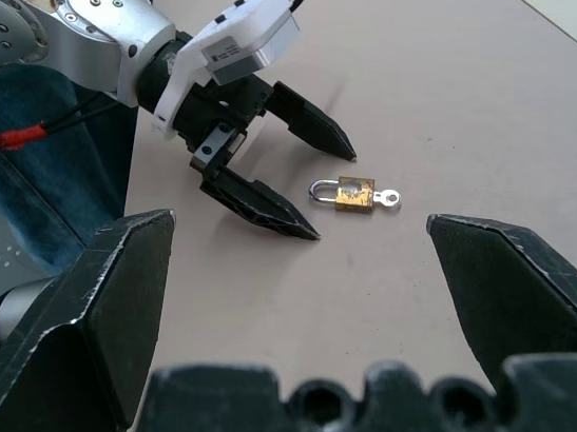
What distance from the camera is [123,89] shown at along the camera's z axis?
0.254 m

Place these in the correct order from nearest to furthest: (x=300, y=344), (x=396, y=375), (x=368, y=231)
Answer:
(x=396, y=375), (x=300, y=344), (x=368, y=231)

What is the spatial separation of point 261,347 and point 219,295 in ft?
0.129

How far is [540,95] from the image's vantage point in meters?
0.323

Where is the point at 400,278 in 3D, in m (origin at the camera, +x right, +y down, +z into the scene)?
(0.061, 0.034, 0.230)

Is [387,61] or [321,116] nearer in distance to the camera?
[321,116]

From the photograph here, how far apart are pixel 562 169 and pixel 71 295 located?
0.979 ft

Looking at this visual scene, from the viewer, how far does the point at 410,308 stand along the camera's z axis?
218mm

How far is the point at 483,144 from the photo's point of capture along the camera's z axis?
291mm

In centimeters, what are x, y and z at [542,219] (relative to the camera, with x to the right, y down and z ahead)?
(14.8, 0.2, 24.5)

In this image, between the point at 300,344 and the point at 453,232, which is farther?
the point at 300,344

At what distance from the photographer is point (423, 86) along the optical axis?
0.345 m

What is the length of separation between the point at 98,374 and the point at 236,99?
206 millimetres

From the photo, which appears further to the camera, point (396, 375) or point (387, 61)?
point (387, 61)

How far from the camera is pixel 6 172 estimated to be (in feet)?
1.888

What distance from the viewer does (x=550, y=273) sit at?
0.068m

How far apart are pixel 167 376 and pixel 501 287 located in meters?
0.060

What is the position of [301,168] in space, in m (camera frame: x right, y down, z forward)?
(0.009, -0.034, 0.295)

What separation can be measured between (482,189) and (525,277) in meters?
0.214

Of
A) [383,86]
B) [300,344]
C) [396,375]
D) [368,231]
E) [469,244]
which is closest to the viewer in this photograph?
[396,375]

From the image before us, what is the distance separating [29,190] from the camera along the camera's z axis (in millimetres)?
612

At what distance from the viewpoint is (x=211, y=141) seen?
23.5 cm

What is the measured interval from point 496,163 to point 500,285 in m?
0.230
